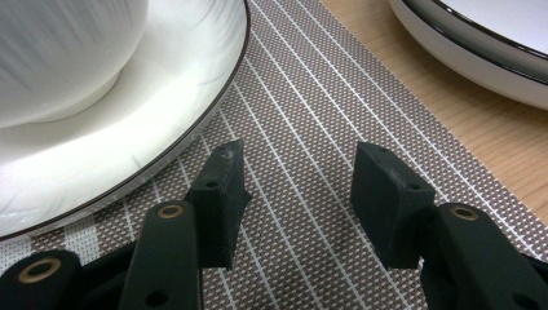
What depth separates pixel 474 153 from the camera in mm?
121

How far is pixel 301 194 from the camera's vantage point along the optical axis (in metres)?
0.112

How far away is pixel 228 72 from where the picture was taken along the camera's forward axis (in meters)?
0.119

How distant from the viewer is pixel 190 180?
11.6 centimetres

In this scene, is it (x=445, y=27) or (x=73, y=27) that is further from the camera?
(x=445, y=27)

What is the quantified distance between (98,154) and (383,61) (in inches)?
5.71

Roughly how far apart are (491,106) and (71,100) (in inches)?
7.07

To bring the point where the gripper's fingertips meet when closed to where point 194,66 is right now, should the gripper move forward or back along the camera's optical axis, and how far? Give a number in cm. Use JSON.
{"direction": "forward", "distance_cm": 2.4}

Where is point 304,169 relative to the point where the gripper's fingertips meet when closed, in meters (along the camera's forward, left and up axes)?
(0.004, -0.003, 0.002)

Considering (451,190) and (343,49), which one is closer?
(451,190)

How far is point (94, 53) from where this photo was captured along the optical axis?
9.0 centimetres

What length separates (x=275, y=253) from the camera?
0.330 ft

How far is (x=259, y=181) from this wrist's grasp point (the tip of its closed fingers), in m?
0.016

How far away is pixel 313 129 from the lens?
0.421ft

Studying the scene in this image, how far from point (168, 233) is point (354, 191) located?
0.061m

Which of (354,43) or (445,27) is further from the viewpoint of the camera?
(354,43)

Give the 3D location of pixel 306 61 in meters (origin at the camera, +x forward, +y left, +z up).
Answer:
(0.152, -0.018, 0.051)

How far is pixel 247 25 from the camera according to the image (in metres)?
0.118

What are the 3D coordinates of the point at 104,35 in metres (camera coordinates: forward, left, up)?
(0.089, 0.055, 0.039)

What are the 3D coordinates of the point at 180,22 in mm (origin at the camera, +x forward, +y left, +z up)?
(156, 52, 74)

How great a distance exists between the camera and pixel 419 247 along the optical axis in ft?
0.207

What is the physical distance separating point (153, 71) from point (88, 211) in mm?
80

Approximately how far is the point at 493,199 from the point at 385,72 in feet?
0.249

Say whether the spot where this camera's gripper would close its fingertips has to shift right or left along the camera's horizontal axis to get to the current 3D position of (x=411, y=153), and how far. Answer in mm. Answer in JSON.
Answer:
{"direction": "right", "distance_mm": 50}

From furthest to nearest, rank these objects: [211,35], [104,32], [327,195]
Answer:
1. [211,35]
2. [327,195]
3. [104,32]

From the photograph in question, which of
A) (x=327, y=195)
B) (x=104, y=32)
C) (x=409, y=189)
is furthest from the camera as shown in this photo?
(x=327, y=195)

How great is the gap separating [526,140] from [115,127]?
0.182m
